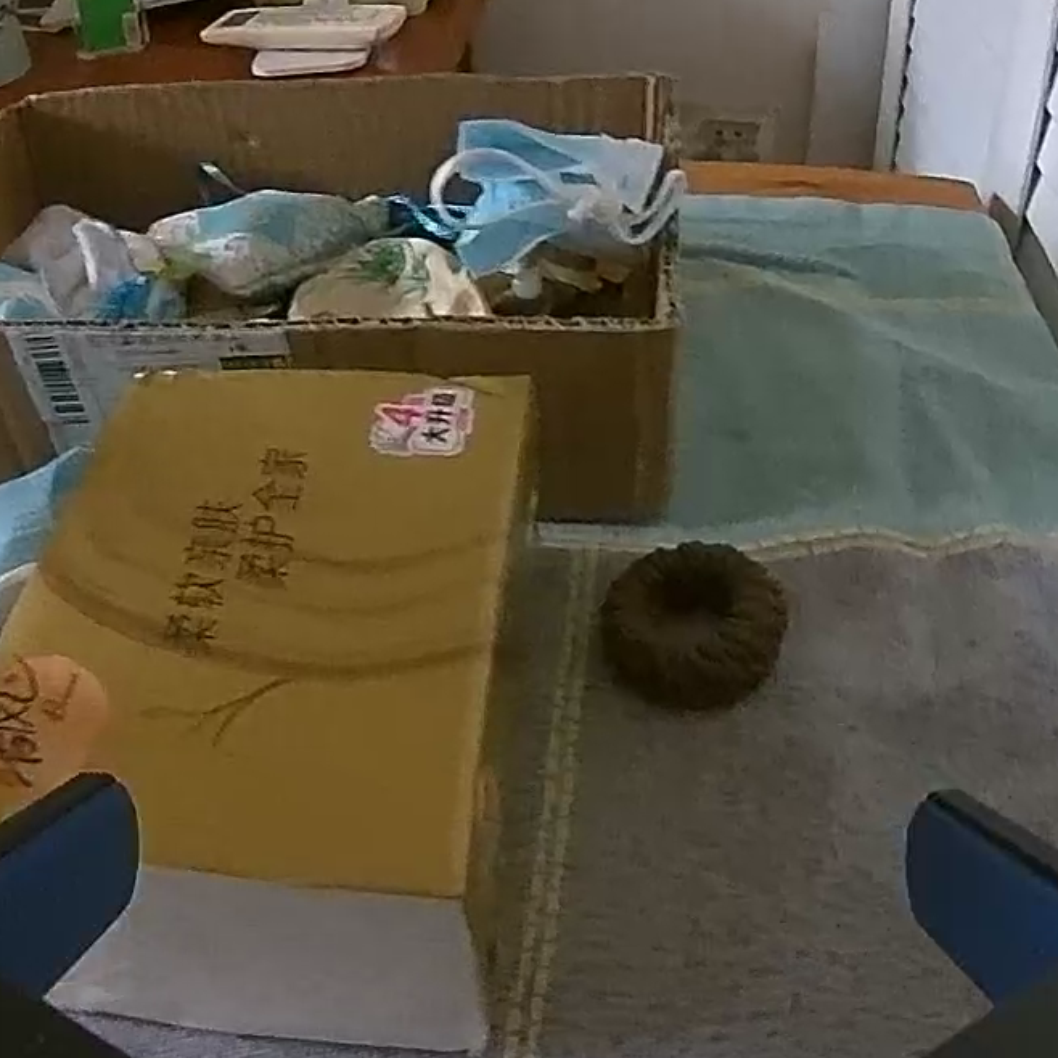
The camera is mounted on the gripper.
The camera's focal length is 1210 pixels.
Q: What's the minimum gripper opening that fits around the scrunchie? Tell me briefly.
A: That'd be about 43 mm.
